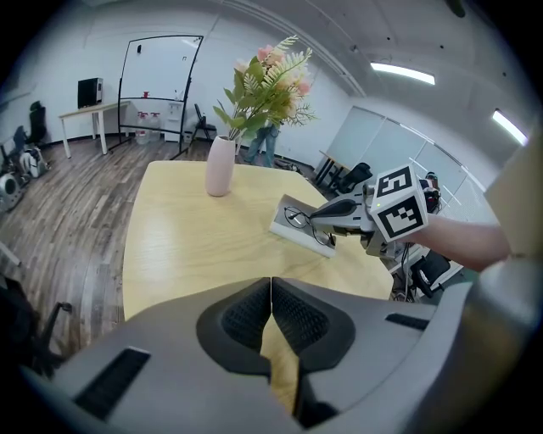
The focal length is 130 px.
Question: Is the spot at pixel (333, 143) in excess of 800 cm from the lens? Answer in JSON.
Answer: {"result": false}

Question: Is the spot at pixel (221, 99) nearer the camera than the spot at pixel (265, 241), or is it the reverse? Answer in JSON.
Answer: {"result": "spot at pixel (265, 241)"}

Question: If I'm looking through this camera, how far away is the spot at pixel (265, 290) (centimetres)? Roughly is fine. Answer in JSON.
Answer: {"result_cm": 10}

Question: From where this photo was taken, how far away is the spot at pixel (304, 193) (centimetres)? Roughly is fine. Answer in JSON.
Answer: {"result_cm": 48}

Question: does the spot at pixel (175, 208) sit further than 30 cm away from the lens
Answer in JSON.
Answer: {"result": false}

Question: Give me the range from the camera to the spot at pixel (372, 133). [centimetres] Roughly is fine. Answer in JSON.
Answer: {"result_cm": 240}

